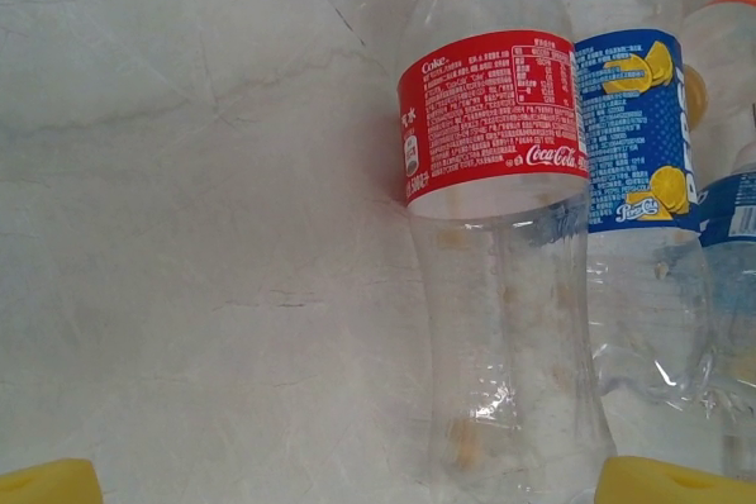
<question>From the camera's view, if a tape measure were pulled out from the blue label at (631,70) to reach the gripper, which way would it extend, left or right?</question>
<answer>left</answer>
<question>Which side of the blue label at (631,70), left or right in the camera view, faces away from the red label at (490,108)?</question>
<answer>right</answer>
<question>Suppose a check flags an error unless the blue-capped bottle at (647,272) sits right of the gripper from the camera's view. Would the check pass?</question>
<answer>yes</answer>
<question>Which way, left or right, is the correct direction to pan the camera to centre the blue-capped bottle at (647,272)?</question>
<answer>right</answer>
